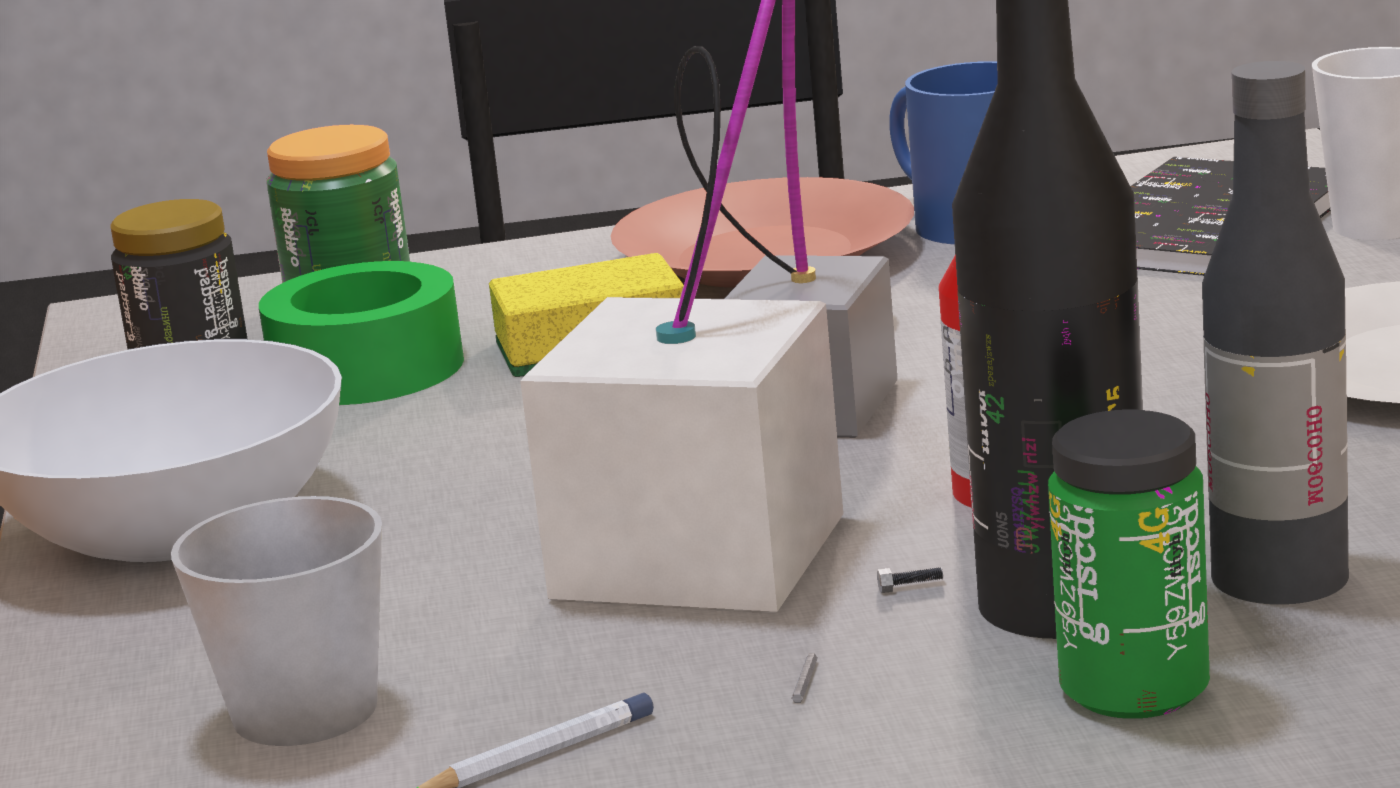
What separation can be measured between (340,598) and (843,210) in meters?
0.702

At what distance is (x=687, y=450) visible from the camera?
1203 mm

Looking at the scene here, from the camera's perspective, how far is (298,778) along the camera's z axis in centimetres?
111.8

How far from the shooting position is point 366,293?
160.8 cm

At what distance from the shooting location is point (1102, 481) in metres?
1.060

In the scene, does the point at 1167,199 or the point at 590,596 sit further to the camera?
the point at 1167,199

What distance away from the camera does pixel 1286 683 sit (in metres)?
1.113

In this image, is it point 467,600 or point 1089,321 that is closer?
point 1089,321

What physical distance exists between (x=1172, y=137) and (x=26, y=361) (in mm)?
2146

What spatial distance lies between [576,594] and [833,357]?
0.730 feet

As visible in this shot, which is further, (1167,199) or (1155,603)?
(1167,199)

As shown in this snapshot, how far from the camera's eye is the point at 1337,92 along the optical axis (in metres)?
1.600

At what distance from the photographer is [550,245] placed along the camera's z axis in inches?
70.08

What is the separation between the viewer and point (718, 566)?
1.220 m

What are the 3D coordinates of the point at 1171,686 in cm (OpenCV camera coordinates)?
(18.9, 11.7, 108.7)

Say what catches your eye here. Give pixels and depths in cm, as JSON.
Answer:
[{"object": "jar", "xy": [176, 274], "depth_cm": 151.8}, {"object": "bowl", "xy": [160, 430], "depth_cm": 144.3}]

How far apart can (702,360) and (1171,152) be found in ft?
2.366

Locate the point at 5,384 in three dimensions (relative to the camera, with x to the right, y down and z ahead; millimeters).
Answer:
(-1146, -16, 4483)
